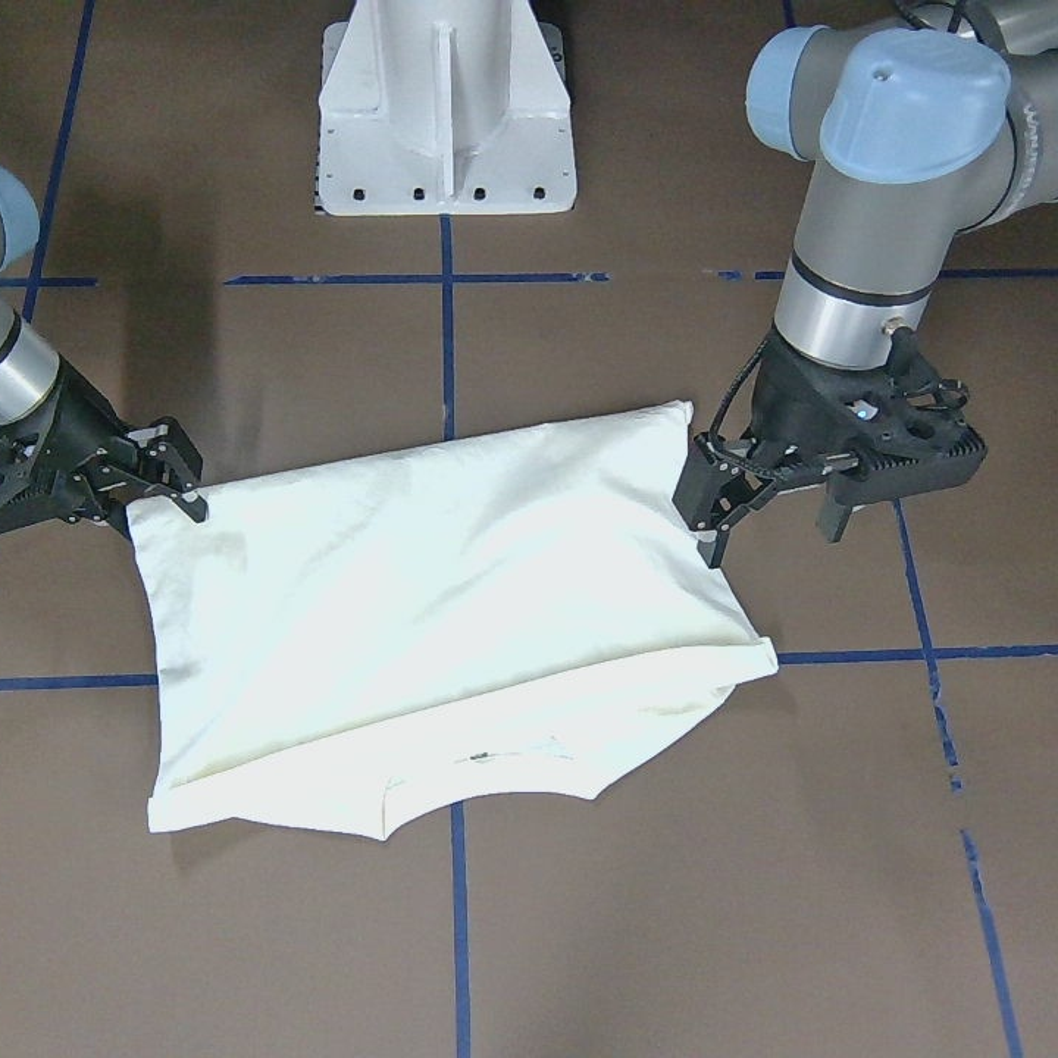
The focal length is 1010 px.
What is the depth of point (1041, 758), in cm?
82.1
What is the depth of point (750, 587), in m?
0.879
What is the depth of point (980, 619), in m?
0.877
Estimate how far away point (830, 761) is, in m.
0.815
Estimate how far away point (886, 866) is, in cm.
78.3
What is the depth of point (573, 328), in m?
0.978
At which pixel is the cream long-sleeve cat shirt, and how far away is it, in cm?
(545, 598), 85.0 cm
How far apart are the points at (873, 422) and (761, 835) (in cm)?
36.6
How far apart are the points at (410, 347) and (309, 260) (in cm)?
14.9
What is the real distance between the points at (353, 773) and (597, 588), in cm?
25.0
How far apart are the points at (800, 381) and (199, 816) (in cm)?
52.4
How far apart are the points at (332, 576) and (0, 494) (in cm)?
26.3
